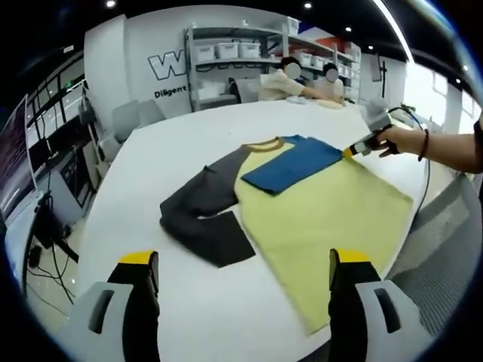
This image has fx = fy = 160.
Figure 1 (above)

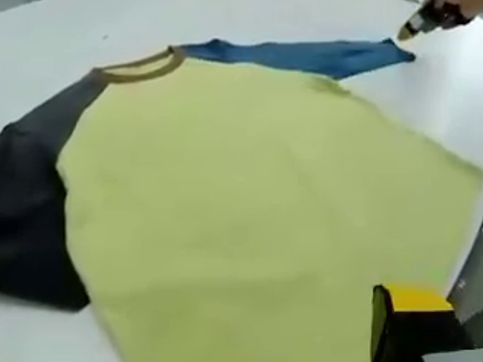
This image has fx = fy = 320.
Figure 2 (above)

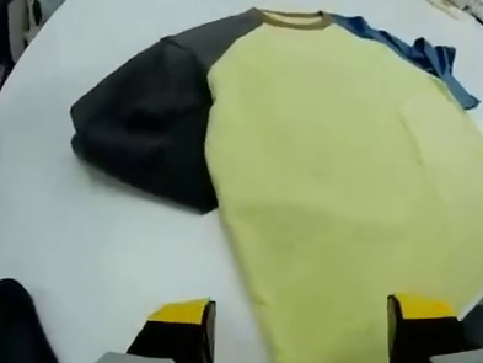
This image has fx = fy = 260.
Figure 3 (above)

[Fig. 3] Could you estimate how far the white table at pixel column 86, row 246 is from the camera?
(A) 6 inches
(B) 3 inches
(A)
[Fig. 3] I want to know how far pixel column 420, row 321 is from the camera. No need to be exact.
3 inches.
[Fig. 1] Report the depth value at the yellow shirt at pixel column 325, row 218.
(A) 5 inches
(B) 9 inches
(B)
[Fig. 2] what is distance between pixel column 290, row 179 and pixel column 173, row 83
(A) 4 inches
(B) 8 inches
(B)
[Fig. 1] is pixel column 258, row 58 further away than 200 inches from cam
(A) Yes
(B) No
(B)
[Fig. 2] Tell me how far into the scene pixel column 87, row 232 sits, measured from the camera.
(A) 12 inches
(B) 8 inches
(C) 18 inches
(B)
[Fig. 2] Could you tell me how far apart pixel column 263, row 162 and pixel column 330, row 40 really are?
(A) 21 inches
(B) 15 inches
(B)
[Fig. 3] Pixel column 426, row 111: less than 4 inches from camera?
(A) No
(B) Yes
(A)
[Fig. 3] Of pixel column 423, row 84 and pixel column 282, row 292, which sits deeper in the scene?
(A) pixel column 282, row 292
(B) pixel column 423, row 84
(B)
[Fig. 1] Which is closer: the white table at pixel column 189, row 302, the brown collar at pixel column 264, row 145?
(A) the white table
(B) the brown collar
(A)
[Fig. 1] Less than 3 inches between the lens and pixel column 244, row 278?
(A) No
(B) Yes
(A)
